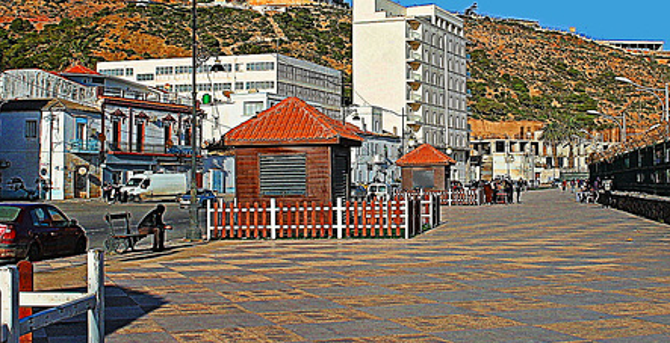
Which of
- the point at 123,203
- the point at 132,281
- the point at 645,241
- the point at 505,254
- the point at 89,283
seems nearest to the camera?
the point at 89,283

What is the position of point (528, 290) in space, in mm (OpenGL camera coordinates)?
(2501, -1545, -12048)

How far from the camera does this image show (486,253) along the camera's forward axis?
722 inches

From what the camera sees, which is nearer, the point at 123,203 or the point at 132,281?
the point at 132,281

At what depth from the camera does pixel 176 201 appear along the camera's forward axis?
196ft

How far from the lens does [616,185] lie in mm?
48883

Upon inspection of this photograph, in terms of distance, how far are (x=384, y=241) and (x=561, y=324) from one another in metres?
13.3

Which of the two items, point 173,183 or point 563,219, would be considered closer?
point 563,219

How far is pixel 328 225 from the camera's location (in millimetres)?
23122

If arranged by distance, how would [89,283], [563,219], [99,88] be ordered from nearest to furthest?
[89,283], [563,219], [99,88]

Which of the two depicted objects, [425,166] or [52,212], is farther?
[425,166]

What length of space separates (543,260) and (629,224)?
14105 mm

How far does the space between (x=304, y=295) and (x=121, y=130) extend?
5705cm

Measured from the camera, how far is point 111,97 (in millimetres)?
67792

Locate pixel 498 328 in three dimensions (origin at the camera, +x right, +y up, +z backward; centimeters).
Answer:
(159, -153, -910)

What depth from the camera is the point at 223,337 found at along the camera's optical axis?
28.7 feet

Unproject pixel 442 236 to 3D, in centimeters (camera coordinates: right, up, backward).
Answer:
(276, -167, -2416)

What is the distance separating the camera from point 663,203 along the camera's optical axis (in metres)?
29.7

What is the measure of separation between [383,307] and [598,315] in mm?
2374

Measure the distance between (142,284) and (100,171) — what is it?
52.5 meters

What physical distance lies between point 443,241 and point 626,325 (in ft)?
43.5

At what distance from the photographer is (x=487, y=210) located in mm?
43624

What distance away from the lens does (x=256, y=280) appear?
534 inches
